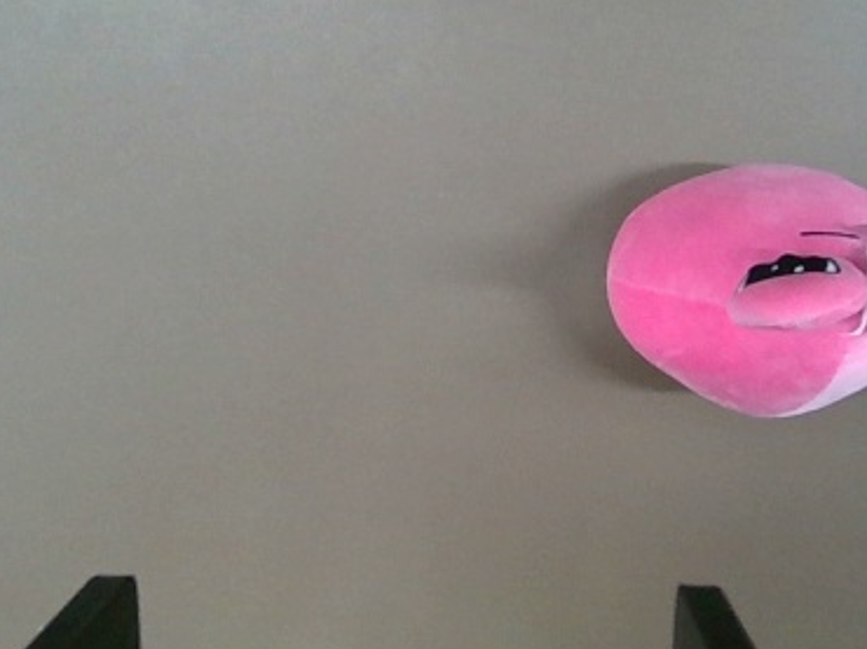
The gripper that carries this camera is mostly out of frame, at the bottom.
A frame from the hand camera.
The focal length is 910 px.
sideways move to the pink toy seen at column 788, row 289:
Right: 0.16m.
forward distance from the fingertips along the gripper's axis to the pink toy seen at column 788, row 289:
0.26m.
